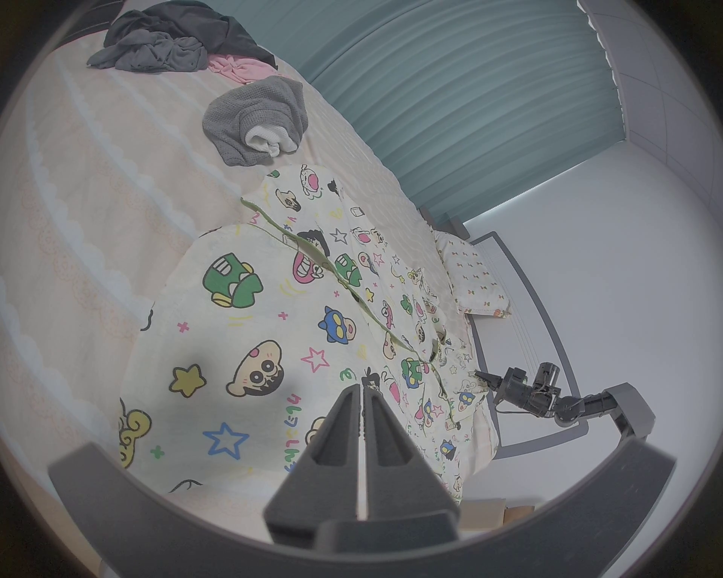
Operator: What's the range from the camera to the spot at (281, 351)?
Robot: Approximately 15.1 centimetres
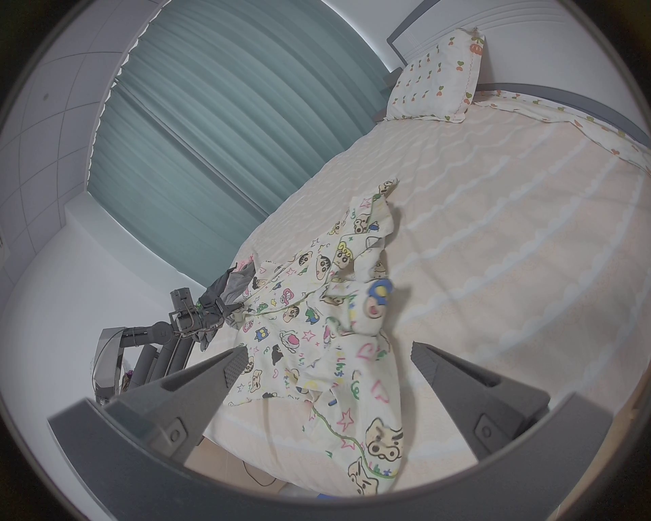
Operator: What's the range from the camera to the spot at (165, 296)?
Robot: Approximately 183.2 centimetres
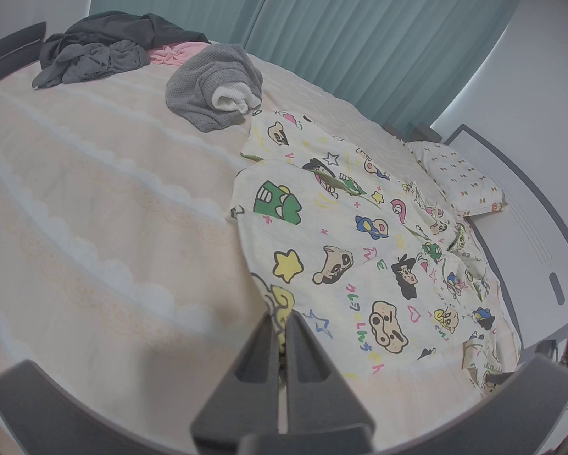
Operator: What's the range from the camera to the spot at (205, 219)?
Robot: Approximately 13.3 centimetres
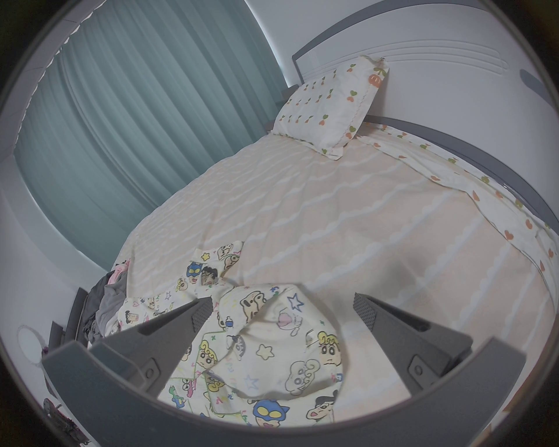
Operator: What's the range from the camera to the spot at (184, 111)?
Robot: Approximately 93.8 centimetres
